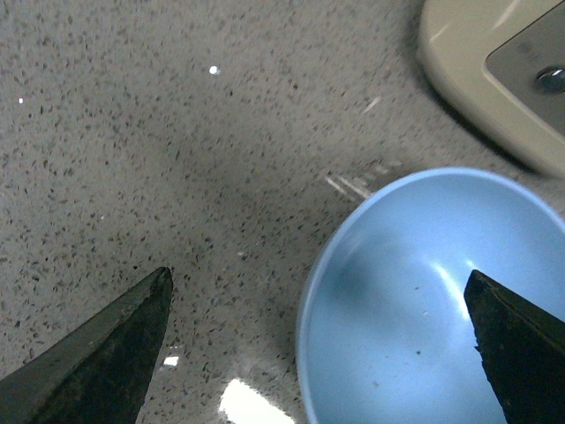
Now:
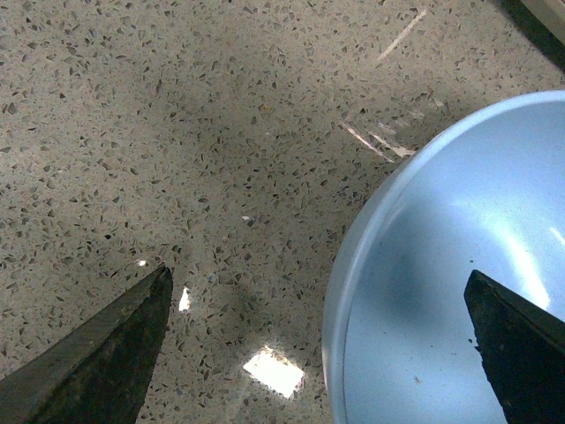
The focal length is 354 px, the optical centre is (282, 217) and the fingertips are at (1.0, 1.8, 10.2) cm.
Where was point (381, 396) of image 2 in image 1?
[346, 395]
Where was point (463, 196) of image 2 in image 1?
[404, 237]
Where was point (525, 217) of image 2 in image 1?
[453, 255]
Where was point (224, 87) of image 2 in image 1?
[226, 156]
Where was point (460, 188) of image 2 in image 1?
[401, 231]
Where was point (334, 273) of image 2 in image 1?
[304, 292]
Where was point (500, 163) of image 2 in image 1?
[433, 213]
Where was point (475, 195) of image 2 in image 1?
[414, 235]
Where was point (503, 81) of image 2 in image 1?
[436, 150]
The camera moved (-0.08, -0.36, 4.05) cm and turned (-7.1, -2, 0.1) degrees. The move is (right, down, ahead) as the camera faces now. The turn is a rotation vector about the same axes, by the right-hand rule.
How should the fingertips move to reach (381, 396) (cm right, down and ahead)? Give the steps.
In image 1: (346, 395)
Lens distortion: small
With the camera's turn undone = (346, 395) rotated by (7.1, 2, -0.1) degrees = (355, 344)
Disparity in y = 344 - 396 = -52 px
Pixels from centre = 344 - 217 = 127 px
Depth = (focal length * move down - pixels from centre * move ahead) / disparity = (354 * (-0.36) - 127 * 4.05) / (-52) = (-127.44 - 514.35) / (-52) = -641.79 / (-52) = 12.3 cm
Right of the camera = (x - centre x) * depth / focal length = (381 - 282) * 12.3 / 354 = 3.4 cm
Down from the camera = (y - centre y) * depth / focal length = (396 - 217) * 12.3 / 354 = 6.2 cm
Offset = (right, down, depth) - fingertips = (3.4, 6.2, 12.3) - (1.0, 1.8, 10.2) = (2.4, 4.4, 2.1) cm
Would closing now pinch that exact spot? no
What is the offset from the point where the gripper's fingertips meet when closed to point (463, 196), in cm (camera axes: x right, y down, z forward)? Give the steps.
In image 1: (404, 237)
Lens distortion: small
With the camera's turn undone = (404, 237) rotated by (7.1, 2, -0.1) degrees = (418, 193)
Disparity in x = 418 - 463 = -45 px
Pixels from centre = 418 - 282 = 136 px
Depth = (focal length * move right - pixels from centre * move ahead) / disparity = (354 * (-0.08) - 136 * 4.05) / (-45) = (-28.32 - 550.8) / (-45) = -579.12 / (-45) = 12.9 cm
Right of the camera = (x - centre x) * depth / focal length = (463 - 282) * 12.9 / 354 = 6.6 cm
Down from the camera = (y - centre y) * depth / focal length = (196 - 217) * 12.9 / 354 = -0.8 cm
Offset = (right, down, depth) - fingertips = (6.6, -0.8, 12.9) - (1.0, 1.8, 10.2) = (5.6, -2.6, 2.7) cm
Would closing now pinch that exact spot? no
